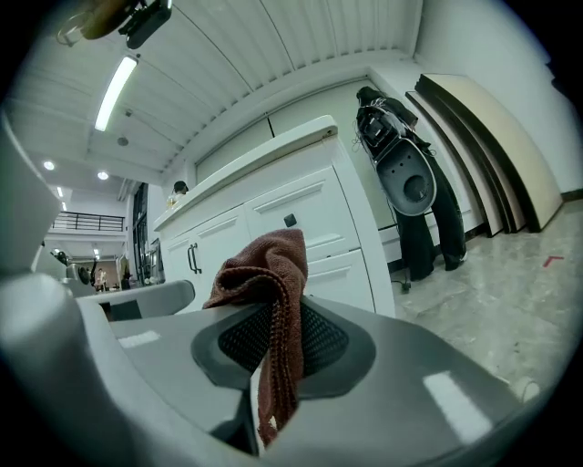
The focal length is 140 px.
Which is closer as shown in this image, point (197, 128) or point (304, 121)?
point (304, 121)

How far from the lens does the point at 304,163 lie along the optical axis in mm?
367

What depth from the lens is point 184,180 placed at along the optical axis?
212.6 cm

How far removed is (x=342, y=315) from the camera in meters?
0.07

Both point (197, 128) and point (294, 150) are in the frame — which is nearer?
point (294, 150)

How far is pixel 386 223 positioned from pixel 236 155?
2.26 metres

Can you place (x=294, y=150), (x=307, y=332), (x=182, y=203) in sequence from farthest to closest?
(x=182, y=203), (x=294, y=150), (x=307, y=332)

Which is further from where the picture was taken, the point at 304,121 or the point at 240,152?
the point at 240,152

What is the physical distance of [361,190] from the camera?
31.7 centimetres

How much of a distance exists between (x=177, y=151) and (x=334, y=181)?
3392 mm

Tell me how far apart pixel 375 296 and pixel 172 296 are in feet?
1.29

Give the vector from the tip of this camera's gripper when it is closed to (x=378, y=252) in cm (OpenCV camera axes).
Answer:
(21.9, 0.2, 19.2)

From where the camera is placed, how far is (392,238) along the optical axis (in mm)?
1158

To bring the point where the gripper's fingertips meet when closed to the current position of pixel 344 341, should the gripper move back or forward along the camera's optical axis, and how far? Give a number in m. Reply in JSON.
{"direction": "back", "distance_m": 0.054}

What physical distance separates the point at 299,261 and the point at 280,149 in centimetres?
36.1

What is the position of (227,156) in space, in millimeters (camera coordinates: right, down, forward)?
(-1064, -1216, 2012)

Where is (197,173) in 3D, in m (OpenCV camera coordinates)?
(-1.853, -1.098, 2.293)

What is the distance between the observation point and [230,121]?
5.947 ft

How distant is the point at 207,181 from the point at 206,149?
8.168 feet

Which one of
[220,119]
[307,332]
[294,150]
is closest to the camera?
[307,332]

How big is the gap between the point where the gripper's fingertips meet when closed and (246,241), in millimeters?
340

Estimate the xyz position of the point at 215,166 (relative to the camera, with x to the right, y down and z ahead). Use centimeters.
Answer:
(-132.2, -110.0, 210.0)

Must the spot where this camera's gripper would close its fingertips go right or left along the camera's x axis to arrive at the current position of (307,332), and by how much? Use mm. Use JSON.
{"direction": "right", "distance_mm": 19}

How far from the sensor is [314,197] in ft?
1.18

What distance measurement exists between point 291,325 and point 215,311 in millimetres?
54

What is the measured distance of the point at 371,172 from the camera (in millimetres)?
1283

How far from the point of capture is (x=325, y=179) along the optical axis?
344 millimetres
